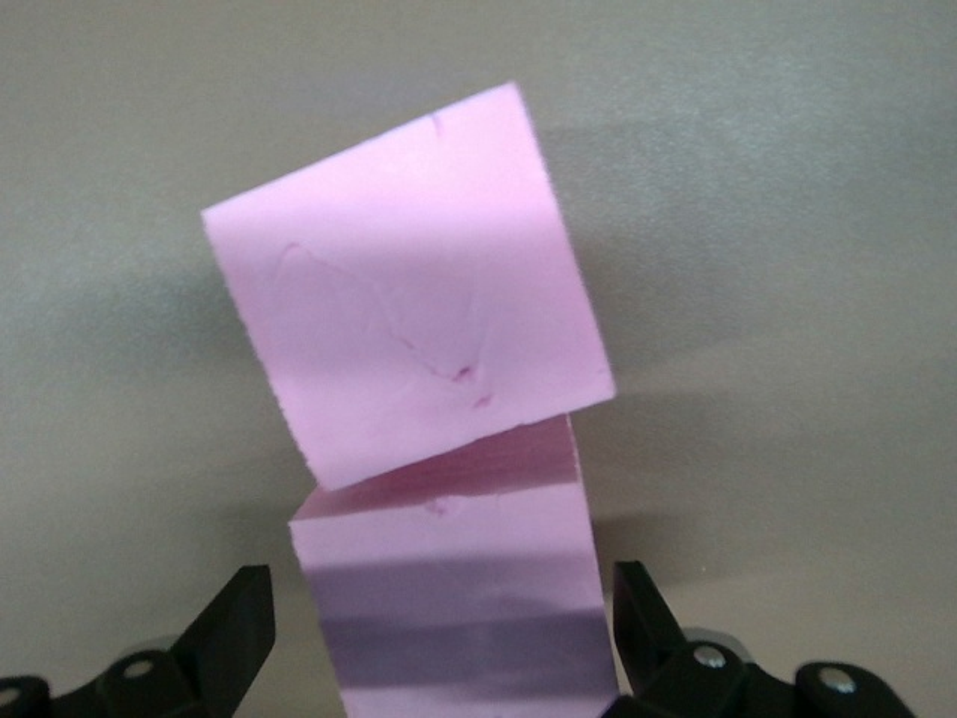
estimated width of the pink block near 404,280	6.3 cm.
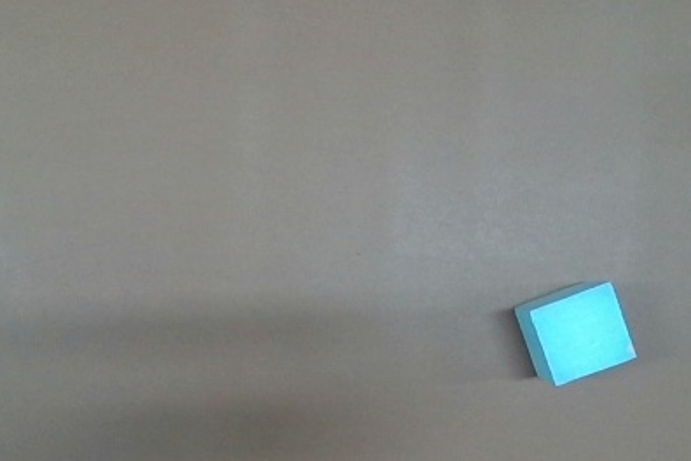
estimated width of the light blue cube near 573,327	7.0 cm.
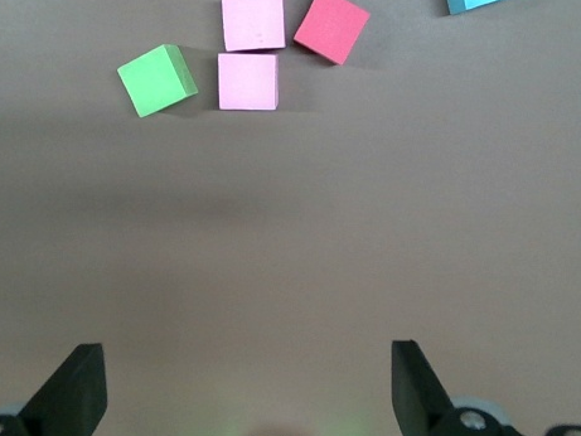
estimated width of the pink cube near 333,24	5.8 cm.
